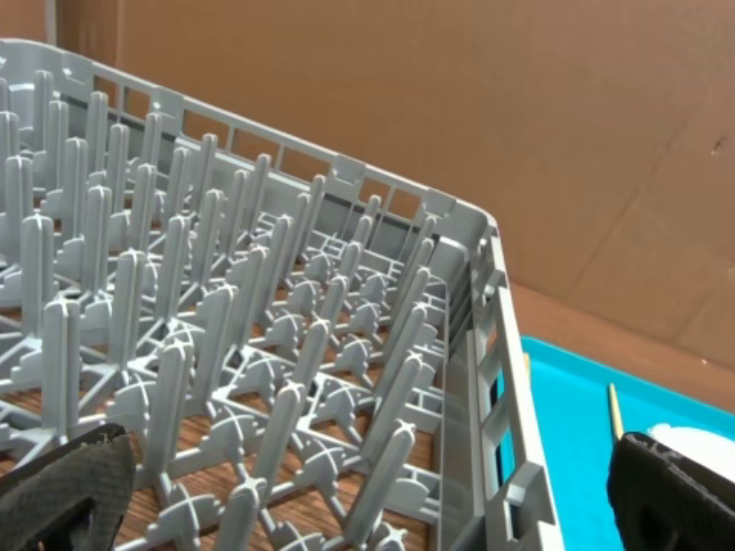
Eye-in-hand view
- Tell me the distance from the viewpoint to the spot at pixel (169, 68). Report lengths in centimetres.
- Approximately 60.0 centimetres
- What's the range from the camera to the spot at pixel (187, 366)? Report lengths in centimetres.
- Approximately 21.6 centimetres
- Work out how far the spot at pixel (189, 435) is from the spot at pixel (169, 68). Report lengths in centimetres.
- Approximately 49.1 centimetres
- Give me the depth of the spot at pixel (189, 435). Report lengths in centimetres.
- Approximately 27.4 centimetres
- How far apart, point to point, are the spot at pixel (169, 156) and the spot at pixel (392, 140)? Report lengths in centimetres.
- Approximately 24.5 centimetres
